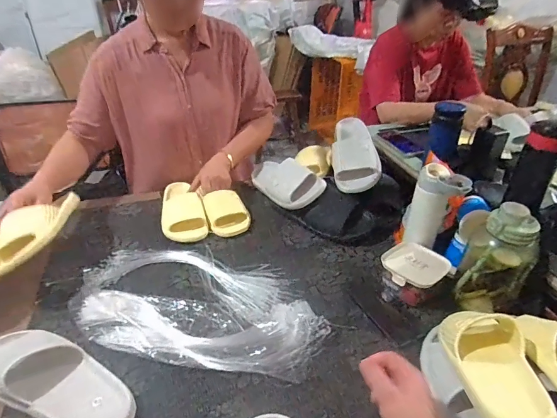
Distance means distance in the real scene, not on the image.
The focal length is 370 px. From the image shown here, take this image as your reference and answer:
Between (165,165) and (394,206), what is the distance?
0.621 meters

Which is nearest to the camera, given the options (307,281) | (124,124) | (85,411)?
(85,411)

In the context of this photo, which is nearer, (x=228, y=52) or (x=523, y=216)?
(x=523, y=216)

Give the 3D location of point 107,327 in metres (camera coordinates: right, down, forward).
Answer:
(-0.292, 0.201, 0.632)

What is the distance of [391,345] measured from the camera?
620mm

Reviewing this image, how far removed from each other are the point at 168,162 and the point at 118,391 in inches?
24.77

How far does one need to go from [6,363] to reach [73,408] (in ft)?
0.361

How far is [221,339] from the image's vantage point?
62.2 centimetres

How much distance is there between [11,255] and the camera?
25.80 inches

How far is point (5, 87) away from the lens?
6.759ft

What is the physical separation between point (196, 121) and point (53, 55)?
1.762 meters

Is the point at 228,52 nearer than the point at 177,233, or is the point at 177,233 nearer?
the point at 177,233

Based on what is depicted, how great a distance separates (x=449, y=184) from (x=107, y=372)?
2.104 feet

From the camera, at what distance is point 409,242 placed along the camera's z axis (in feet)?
2.550

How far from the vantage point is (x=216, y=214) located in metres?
0.889

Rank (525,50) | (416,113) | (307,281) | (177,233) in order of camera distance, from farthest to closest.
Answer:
(525,50)
(416,113)
(177,233)
(307,281)

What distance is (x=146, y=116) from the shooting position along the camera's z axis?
0.981 m

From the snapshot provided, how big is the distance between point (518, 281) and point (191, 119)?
82.3 cm

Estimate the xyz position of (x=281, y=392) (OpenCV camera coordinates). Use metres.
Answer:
(0.005, 0.274, 0.553)

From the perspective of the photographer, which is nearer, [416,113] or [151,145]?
[151,145]

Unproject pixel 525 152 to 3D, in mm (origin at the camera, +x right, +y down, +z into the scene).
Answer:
(458, -106, 688)

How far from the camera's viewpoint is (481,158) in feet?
2.952

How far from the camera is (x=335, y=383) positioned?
561 millimetres
